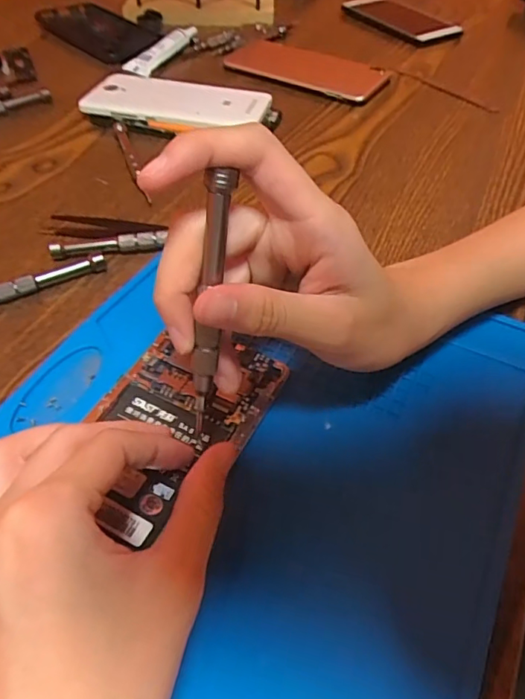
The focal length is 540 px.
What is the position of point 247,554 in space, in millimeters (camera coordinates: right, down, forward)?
(-6, 81, 211)

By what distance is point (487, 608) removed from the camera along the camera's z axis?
20.4 cm

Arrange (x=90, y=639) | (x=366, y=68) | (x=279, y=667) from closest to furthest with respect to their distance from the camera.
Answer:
(x=90, y=639) < (x=279, y=667) < (x=366, y=68)

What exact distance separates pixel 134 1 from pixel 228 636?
0.664 meters

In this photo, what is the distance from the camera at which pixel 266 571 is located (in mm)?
209

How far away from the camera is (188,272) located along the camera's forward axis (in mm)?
188

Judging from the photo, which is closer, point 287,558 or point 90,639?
point 90,639

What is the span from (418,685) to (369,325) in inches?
5.08

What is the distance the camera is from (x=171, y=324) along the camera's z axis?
191 mm

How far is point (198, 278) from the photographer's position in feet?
0.625

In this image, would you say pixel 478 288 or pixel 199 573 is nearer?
pixel 199 573

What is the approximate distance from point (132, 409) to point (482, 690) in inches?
6.96

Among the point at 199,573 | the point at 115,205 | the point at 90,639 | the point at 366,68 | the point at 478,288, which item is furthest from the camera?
the point at 366,68

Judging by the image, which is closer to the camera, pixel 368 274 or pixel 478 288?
pixel 368 274

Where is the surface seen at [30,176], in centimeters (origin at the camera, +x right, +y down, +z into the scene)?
(-17.2, -12.8, 39.5)

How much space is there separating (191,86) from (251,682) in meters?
0.454

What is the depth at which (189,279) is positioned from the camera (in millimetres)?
189

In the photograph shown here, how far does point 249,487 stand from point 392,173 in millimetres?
289

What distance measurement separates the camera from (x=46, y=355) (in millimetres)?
277

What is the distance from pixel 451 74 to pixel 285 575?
597mm

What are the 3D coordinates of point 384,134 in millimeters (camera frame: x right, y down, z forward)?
(102, -181, 448)

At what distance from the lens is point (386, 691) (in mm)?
187

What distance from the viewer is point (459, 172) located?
1.358ft
